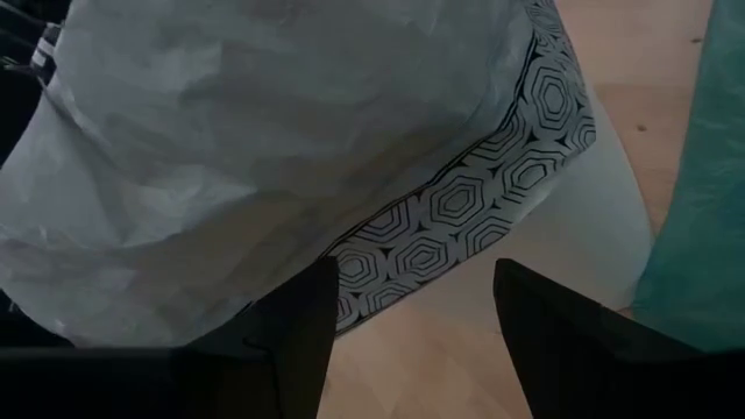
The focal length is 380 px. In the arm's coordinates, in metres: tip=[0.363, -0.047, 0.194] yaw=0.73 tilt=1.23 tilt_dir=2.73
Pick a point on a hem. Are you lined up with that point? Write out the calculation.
Hem: at (467, 221)
Spot straight below the gripper: (412, 275)
Gap right in the picture ≈ 0.019 m
Gap up in the picture ≈ 0.011 m
Picture right, in the arm's axes = (cos(yaw), sin(yaw)) = (cos(0.73), sin(0.73)) = (0.745, 0.667)
Picture up, in the arm's axes = (-sin(yaw), cos(yaw)) = (-0.667, 0.745)
Move = gap right * picture right + gap up * picture up = 0.019 * (0.745, 0.667) + 0.011 * (-0.667, 0.745) = (0.007, 0.021) m
Goal = tip + move = (0.363, -0.047) + (0.007, 0.021) = (0.370, -0.026) m
Length of the move = sqrt(0.007^2 + 0.021^2) = 0.022 m
Lined up (within 0.02 m)? 0.022 >= 0.02, so no
